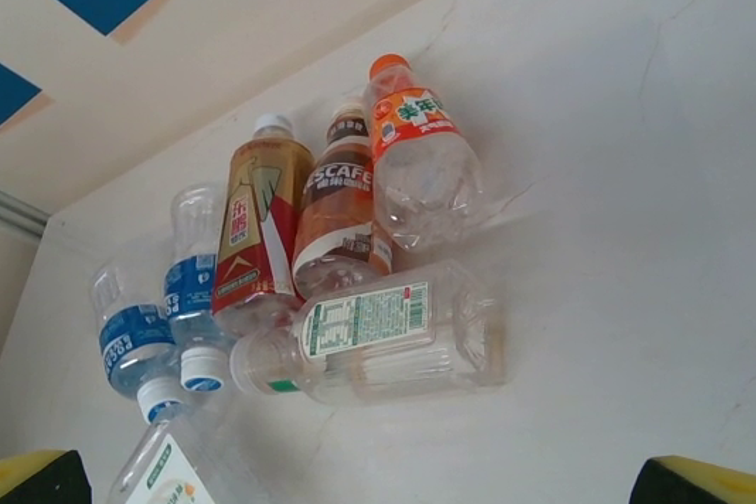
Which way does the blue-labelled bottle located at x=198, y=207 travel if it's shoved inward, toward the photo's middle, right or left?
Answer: right
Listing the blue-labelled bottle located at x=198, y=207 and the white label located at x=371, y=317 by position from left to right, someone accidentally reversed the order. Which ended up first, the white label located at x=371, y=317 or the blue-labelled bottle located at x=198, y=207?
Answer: the white label
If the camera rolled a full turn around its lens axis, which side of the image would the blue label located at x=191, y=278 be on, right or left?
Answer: left
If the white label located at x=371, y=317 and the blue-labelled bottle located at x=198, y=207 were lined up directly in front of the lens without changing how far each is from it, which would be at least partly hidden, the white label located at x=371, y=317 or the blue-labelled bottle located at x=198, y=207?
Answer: the blue-labelled bottle
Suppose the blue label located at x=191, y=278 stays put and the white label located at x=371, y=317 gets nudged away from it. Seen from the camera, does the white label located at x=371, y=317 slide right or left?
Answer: right
